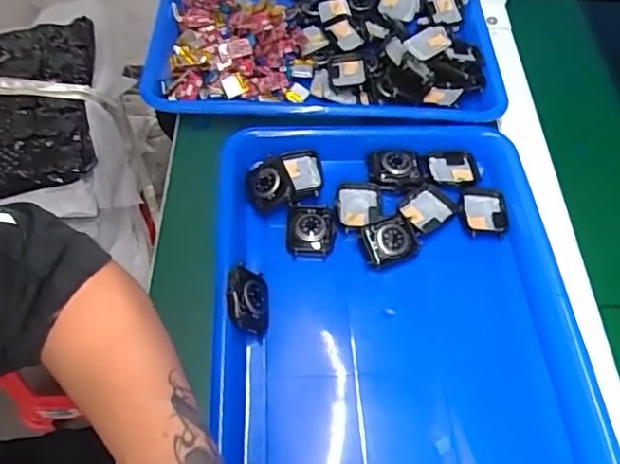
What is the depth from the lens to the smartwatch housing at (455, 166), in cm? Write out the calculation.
Edge pixels: (427, 168), (476, 168)
Physical size parallel to the image plane ≈ 4.3 cm
Size in pixels = 476 - 427 = 49 px
Focal length ≈ 550 px
Depth = focal length × physical size / size in pixels = 550 × 4.3 / 49 = 48.3 cm
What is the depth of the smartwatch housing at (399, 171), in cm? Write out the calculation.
Edge pixels: (368, 169), (423, 169)
Physical size parallel to the image plane ≈ 4.8 cm
Size in pixels = 423 - 368 = 55 px
Depth = focal length × physical size / size in pixels = 550 × 4.8 / 55 = 48.0 cm
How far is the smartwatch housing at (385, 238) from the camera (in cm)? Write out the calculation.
Edge pixels: (362, 251), (414, 232)
Physical size parallel to the image plane ≈ 4.4 cm
Size in pixels = √((414 - 362)² + (251 - 232)²) = 55 px
Depth = focal length × physical size / size in pixels = 550 × 4.4 / 55 = 44.0 cm
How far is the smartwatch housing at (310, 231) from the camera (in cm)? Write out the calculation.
Edge pixels: (310, 205), (310, 256)
Physical size parallel to the image plane ≈ 4.1 cm
Size in pixels = 256 - 205 = 51 px
Depth = focal length × physical size / size in pixels = 550 × 4.1 / 51 = 44.2 cm
